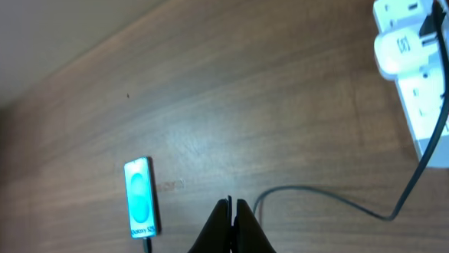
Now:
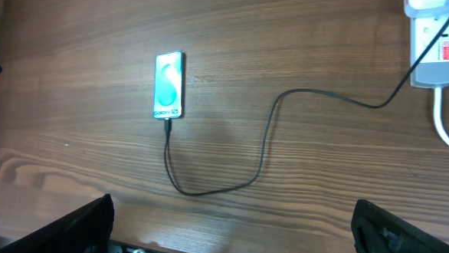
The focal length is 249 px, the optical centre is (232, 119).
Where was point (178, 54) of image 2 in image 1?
[144, 159]
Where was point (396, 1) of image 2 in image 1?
[367, 56]
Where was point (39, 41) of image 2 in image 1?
[26, 160]
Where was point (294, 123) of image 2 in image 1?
[283, 233]
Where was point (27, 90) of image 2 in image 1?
[20, 214]
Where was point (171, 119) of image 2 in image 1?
[149, 238]
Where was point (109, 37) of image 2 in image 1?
[81, 148]
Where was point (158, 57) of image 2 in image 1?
[125, 165]
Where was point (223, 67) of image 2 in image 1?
[191, 169]
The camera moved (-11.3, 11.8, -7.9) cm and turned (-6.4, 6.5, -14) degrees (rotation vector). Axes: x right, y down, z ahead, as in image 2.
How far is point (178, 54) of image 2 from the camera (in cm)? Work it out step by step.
Match in image 1: (144, 159)
Lens distortion: small
With the camera's turn undone = (144, 159) rotated by (6.4, -6.5, 14) degrees = (108, 106)
Shift in x = 108 - 178 = -70 px
Pixels from centre = 108 - 232 = -124 px
Depth = (focal length · move right - pixels from centre · move ahead) / shift = (249 · (-11.3) - (-124) · (-7.9)) / (-70) = (-2813.7 - 979.6) / (-70) = -3793.3 / (-70) = 54.2 cm
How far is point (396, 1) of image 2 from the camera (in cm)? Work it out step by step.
Match in image 1: (367, 56)
Lens distortion: small
With the camera's turn undone = (367, 56) rotated by (6.4, -6.5, 14) degrees = (350, 61)
Shift in y = 61 - 1 = 60 px
Pixels from centre = 61 - 119 = -58 px
Depth = (focal length · move down - pixels from centre · move ahead) / shift = (249 · 11.8 - (-58) · (-7.9)) / 60 = (2938.2 - 458.2) / 60 = 2480 / 60 = 41.3 cm
